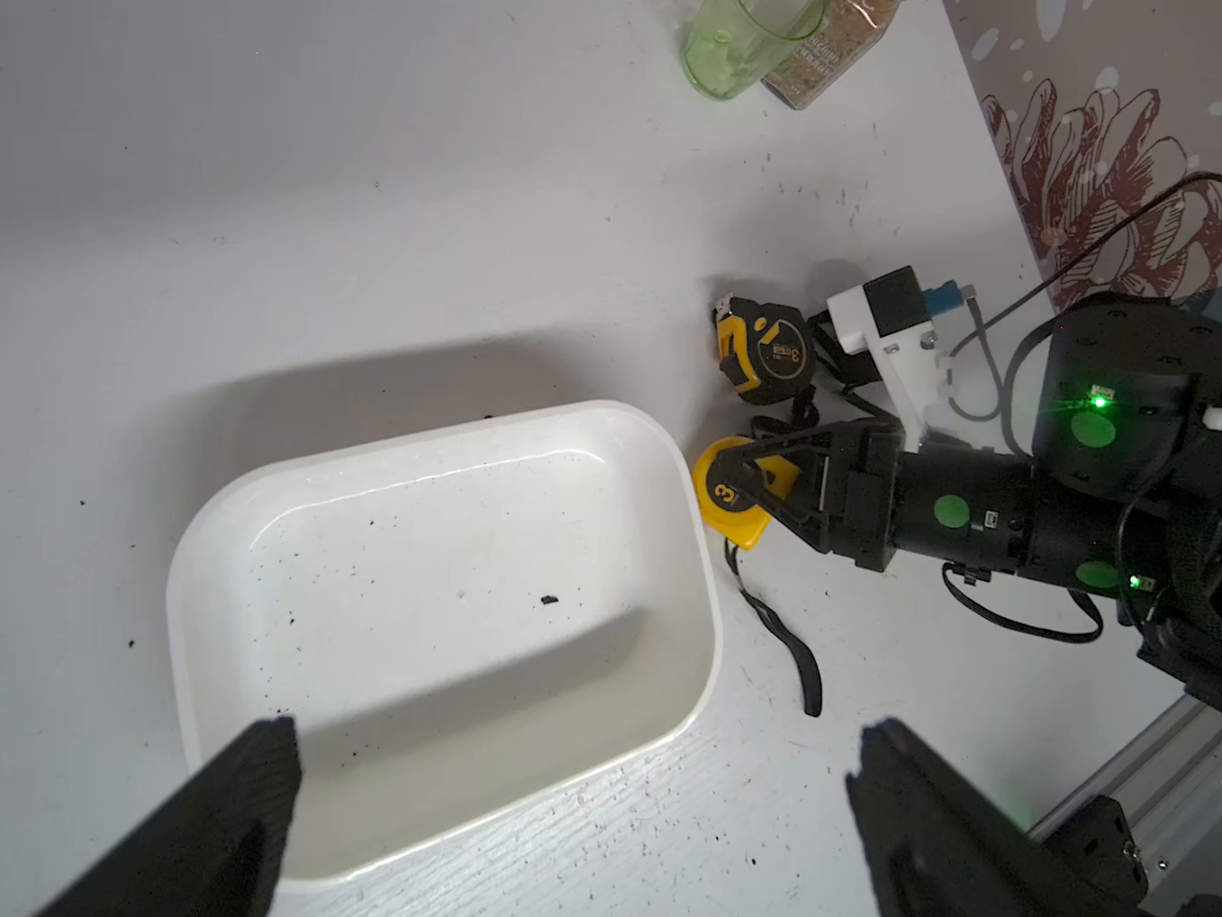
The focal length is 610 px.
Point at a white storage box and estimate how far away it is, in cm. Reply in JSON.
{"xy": [704, 620], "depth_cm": 32.5}
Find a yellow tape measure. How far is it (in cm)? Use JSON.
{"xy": [731, 496], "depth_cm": 37.3}
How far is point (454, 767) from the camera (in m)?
0.308
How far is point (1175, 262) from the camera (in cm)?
52.8
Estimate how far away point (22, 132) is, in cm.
31.2
